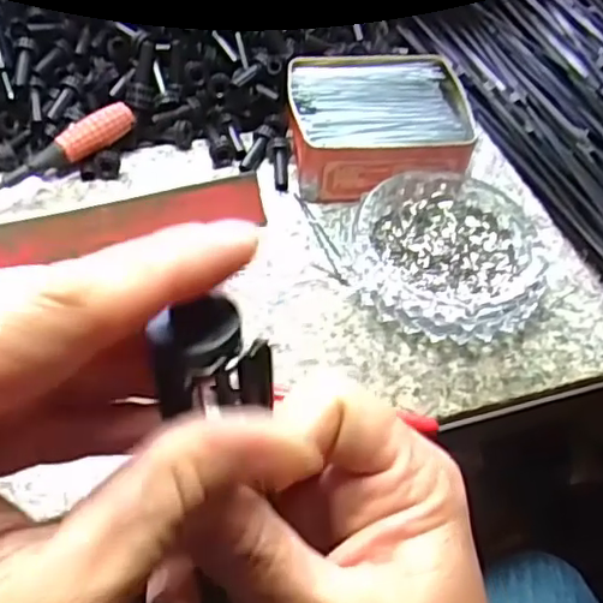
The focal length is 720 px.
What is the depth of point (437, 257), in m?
0.440
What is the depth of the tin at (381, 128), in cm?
50.9
